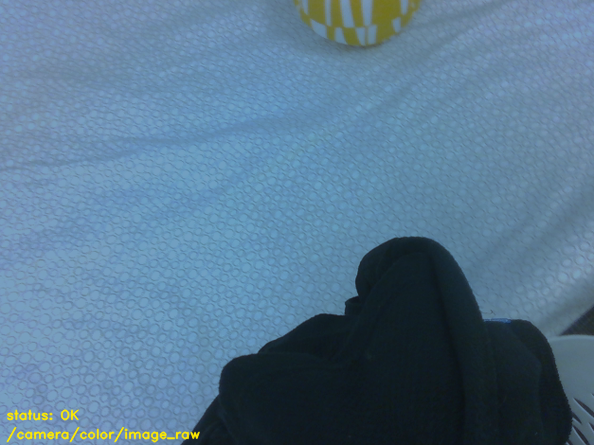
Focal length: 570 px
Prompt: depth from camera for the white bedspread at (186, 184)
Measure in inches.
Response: The camera depth at the white bedspread at (186, 184) is 36.7 in.

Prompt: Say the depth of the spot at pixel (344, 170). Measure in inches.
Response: Along the camera's viewing axis, the spot at pixel (344, 170) is 36.2 in out.

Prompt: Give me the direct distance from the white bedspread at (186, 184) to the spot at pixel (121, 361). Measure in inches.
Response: The straight-line distance between the white bedspread at (186, 184) and the spot at pixel (121, 361) is 11.4 in.

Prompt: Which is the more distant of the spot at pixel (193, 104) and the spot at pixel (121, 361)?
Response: Of the spot at pixel (193, 104) and the spot at pixel (121, 361), the camera is farther from the spot at pixel (193, 104).

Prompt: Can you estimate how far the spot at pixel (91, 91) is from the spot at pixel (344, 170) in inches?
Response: The spot at pixel (91, 91) lies at a distance from the spot at pixel (344, 170) of about 18.2 in.

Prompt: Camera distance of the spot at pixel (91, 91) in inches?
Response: The camera is separated from the spot at pixel (91, 91) by 39.4 in.

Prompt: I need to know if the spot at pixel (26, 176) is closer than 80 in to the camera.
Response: yes

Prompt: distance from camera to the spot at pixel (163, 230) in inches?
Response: In this image, the depth of the spot at pixel (163, 230) is roughly 35.4 in.

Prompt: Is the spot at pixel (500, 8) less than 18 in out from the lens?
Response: no

